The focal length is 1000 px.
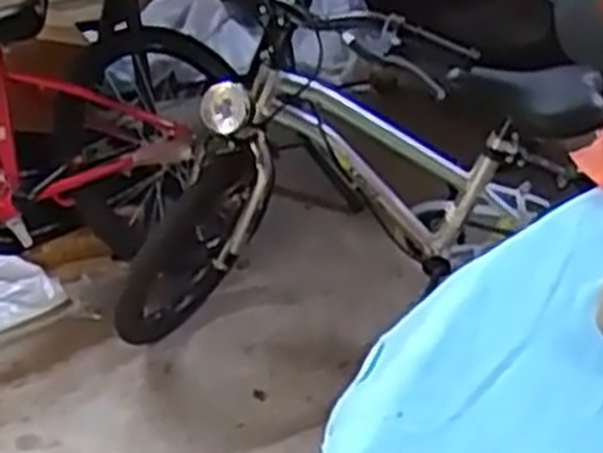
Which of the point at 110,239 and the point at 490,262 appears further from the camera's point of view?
the point at 110,239

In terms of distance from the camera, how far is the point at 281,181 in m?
2.342

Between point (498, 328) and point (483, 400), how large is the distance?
0.059 m

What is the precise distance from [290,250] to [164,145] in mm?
362

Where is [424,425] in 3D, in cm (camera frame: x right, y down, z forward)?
(5.6, 9.2, 47.4)

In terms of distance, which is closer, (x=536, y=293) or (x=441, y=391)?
(x=441, y=391)

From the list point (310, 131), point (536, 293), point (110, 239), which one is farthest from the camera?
point (110, 239)

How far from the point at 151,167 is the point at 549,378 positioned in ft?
5.174

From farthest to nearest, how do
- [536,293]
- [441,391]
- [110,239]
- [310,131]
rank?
[110,239], [310,131], [536,293], [441,391]

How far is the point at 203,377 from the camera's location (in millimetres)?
1800

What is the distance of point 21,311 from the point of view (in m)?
1.939

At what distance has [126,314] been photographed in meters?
1.666

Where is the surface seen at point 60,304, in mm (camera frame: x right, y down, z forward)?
(-477, 153, 1948)

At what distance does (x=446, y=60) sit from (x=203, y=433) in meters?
0.744

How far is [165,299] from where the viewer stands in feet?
6.135

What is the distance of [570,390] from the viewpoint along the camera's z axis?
0.494 m

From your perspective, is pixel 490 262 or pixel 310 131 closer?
pixel 490 262

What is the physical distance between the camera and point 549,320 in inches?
21.29

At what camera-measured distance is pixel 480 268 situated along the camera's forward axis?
593 millimetres

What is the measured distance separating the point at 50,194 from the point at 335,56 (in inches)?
48.94

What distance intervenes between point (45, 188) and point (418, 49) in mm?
803

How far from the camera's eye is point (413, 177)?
1696 millimetres

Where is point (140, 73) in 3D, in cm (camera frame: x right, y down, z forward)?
(-42.2, -40.1, 257.5)
